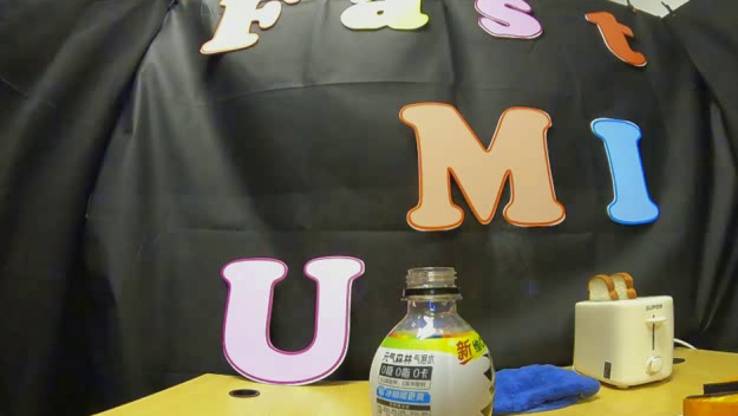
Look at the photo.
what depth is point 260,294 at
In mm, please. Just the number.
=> 706
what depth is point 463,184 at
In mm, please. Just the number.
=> 732
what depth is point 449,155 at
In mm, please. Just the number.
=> 747
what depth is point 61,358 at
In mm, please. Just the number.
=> 536
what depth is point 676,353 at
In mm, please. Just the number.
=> 563
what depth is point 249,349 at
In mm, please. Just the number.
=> 664
